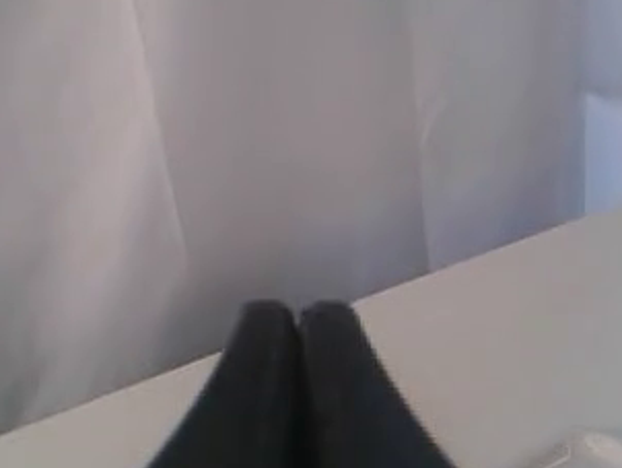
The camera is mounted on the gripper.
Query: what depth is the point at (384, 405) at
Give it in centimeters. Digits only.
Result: 9.4
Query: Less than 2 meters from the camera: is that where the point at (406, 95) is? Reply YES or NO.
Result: YES
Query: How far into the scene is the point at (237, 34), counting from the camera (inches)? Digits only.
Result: 25.9
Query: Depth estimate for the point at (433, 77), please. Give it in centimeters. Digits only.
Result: 76.3
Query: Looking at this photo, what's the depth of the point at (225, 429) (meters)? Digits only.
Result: 0.089
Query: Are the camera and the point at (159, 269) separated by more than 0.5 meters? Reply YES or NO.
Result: YES
